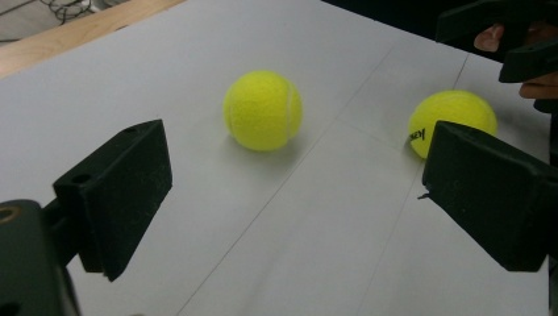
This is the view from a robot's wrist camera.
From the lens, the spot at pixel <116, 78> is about thirty centimetres away.
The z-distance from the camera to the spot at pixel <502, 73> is nineteen centimetres.
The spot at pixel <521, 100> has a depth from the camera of thirty-four centimetres.
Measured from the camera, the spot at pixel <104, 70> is thirty-one centimetres away.
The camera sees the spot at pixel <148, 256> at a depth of eighteen centimetres.
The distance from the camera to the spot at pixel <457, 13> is twenty-four centimetres.
